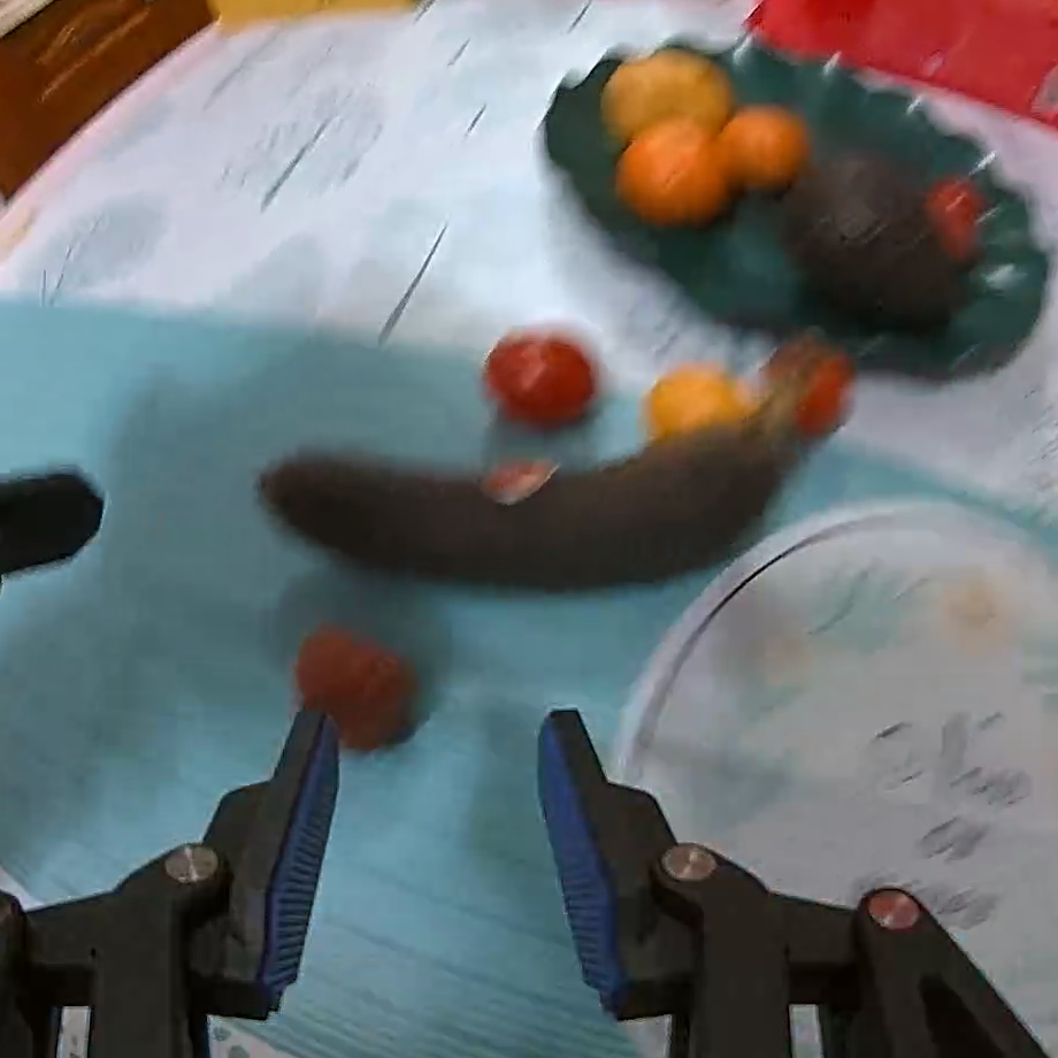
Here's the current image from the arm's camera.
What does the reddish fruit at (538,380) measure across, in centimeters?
3.4 centimeters
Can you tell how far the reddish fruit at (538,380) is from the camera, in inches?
8.1 inches
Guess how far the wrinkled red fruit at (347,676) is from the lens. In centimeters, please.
17.0 centimeters
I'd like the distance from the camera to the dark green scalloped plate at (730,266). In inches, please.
9.4 inches
